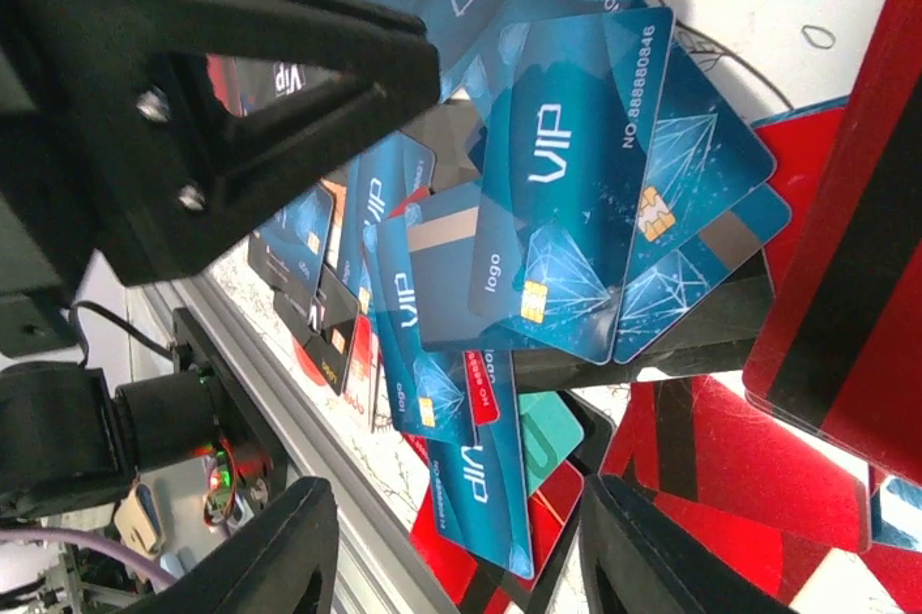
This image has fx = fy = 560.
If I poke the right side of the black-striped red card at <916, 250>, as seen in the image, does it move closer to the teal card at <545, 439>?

Yes.

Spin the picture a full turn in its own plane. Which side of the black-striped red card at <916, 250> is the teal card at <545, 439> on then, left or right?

Left.

